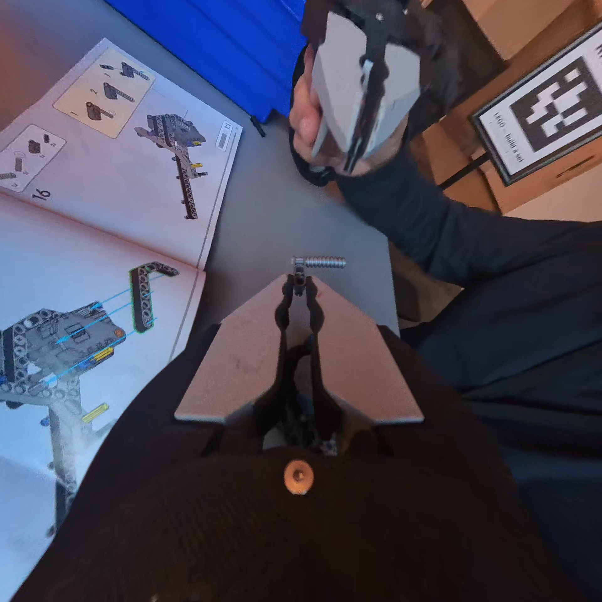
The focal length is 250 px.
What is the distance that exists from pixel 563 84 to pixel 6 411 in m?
1.14

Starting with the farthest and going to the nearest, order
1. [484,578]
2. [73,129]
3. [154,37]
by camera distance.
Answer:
1. [154,37]
2. [73,129]
3. [484,578]

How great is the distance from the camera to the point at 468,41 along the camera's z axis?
88.0cm

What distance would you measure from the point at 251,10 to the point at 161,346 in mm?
294

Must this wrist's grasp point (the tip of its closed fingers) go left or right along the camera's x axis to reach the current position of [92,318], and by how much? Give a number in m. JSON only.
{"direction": "left", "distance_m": 0.102}

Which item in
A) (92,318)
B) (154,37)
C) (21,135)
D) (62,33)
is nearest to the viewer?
(92,318)

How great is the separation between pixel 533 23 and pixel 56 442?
6239mm

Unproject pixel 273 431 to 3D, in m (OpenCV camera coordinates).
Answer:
(-0.019, 0.092, 0.178)

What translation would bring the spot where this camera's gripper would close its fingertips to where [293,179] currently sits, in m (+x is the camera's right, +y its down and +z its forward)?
(-0.008, -0.132, 0.153)

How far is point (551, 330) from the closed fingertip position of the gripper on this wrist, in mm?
299

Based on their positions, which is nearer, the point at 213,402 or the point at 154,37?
the point at 213,402

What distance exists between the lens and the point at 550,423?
247mm

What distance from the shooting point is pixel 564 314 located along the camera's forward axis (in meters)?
0.27

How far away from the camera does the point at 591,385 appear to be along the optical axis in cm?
24.1

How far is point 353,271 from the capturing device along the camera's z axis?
1.013ft

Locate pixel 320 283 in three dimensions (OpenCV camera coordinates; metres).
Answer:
(0.009, -0.009, 0.122)

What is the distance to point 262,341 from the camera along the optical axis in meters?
0.09

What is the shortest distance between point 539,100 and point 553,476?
92.6 centimetres

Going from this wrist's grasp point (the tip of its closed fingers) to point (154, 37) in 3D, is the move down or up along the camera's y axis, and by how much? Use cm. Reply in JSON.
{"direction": "up", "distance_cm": 24.7}

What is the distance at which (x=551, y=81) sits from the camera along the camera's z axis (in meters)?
0.66

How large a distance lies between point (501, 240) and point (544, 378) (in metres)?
0.19

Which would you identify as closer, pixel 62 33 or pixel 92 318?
pixel 92 318

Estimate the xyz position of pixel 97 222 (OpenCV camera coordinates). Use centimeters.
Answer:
(-12.8, -4.9, 16.0)

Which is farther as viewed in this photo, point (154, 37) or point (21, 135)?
point (154, 37)

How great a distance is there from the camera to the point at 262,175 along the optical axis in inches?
10.83

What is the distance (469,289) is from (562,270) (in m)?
0.10

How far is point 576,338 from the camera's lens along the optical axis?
10.18 inches
